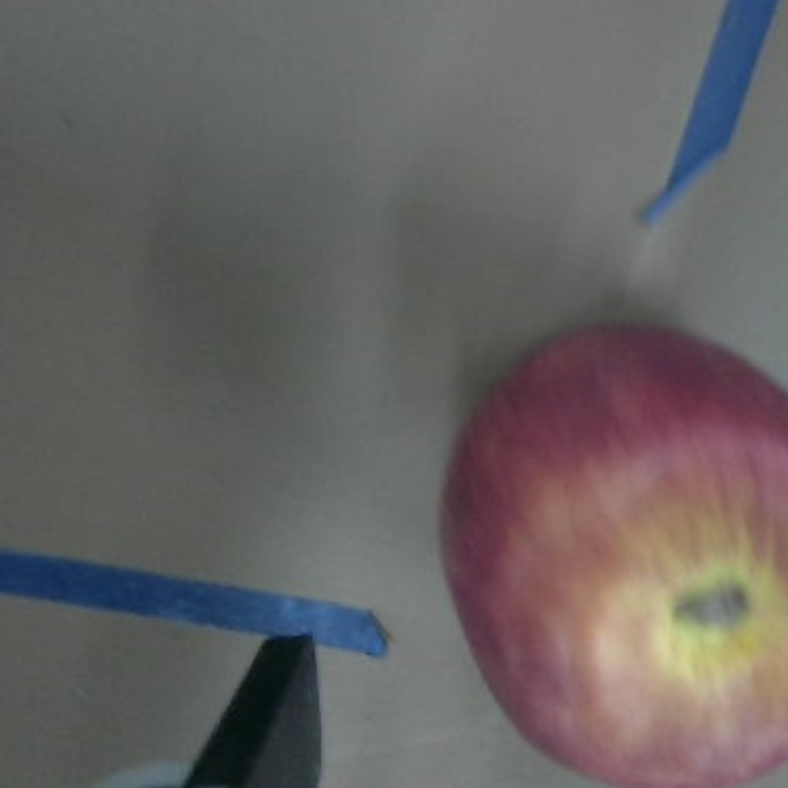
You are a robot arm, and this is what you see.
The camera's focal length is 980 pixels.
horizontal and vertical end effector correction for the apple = 1 centimetre right, 2 centimetres up
